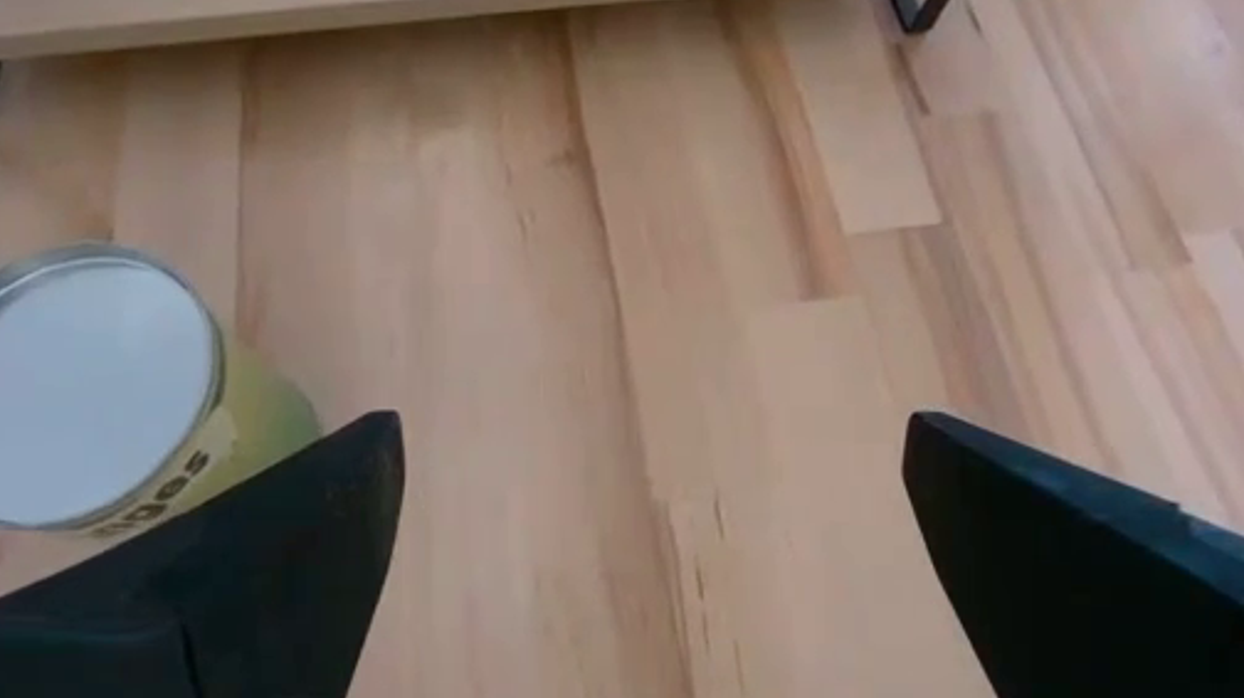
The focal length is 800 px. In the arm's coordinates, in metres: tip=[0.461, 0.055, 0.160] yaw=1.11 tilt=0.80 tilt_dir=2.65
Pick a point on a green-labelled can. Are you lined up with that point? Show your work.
Green-labelled can: at (67, 390)
Where the gripper would land if lowered straight down: (610, 581)
Gap right in the picture ≈ -0.126 m
Gap up in the picture ≈ 0.028 m
Picture right, in the arm's axes = (cos(yaw), sin(yaw)) = (cos(1.11), sin(1.11)) = (0.445, 0.896)
Picture up, in the arm's axes = (-sin(yaw), cos(yaw)) = (-0.896, 0.445)
Move = gap right × picture right + gap up × picture up = -0.126 × (0.445, 0.896) + 0.028 × (-0.896, 0.445) = (-0.081, -0.100) m
Target = tip + move = (0.461, 0.055) + (-0.081, -0.100) = (0.380, -0.045) m
Length of the move = √((-0.081)² + (-0.100)²) = 0.129 m
Lined up (within 0.02 m)? 0.129 ≥ 0.02, so no
